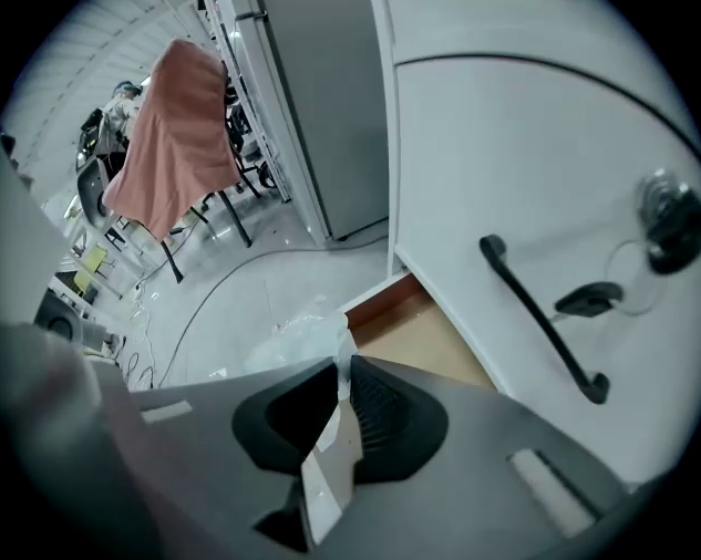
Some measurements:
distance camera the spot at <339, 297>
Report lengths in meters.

Roughly 0.518 meters.

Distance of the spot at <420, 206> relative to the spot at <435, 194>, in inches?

Roughly 0.9 inches.

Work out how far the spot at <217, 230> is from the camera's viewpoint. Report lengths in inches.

Roughly 37.0 inches.

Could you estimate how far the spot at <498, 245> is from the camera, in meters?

Roughly 0.077 meters.

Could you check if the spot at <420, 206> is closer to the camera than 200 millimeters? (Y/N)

Y.

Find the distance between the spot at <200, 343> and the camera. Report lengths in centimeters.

Roughly 48.2 centimeters.

